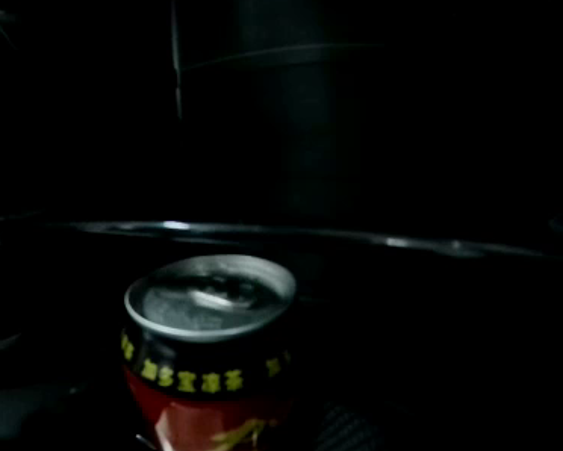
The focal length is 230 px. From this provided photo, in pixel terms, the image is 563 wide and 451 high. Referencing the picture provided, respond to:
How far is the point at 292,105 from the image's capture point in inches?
10.35

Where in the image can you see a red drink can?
(212, 388)

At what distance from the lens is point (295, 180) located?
0.912 feet

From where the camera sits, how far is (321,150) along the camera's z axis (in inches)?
10.59

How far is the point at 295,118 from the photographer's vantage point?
265mm

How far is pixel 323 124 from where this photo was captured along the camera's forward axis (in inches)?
10.35

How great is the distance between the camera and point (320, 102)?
0.26 metres
